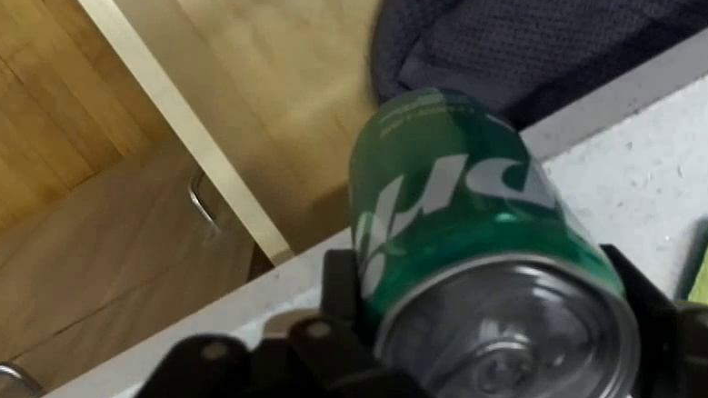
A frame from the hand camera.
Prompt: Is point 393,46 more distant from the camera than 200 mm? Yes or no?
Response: yes

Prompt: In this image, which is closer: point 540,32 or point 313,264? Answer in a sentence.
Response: The closer one is point 313,264.

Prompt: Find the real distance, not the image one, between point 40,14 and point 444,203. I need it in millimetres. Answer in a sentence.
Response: I'd say 1114 mm.

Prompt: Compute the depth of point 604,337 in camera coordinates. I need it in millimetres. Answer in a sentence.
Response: Point 604,337 sits about 135 mm away.

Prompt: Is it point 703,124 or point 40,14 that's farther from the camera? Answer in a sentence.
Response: Point 40,14 is further away.

